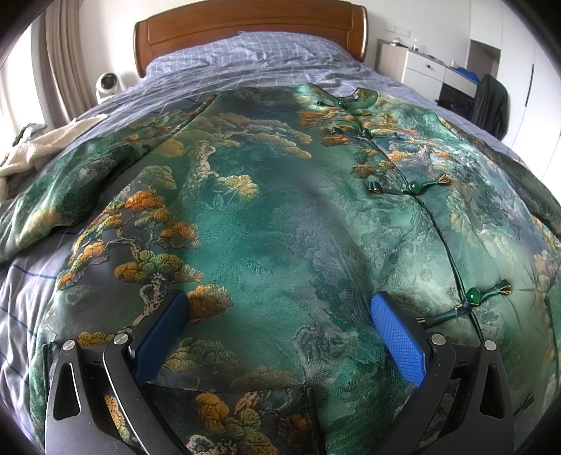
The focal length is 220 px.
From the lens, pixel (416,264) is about 4 inches away.
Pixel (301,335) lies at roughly 4 inches from the camera.
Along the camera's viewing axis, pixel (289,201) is 5 inches out.
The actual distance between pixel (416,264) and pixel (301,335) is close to 3 inches.
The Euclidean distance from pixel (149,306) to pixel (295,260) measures 3 inches.
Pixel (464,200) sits 5 inches from the camera.
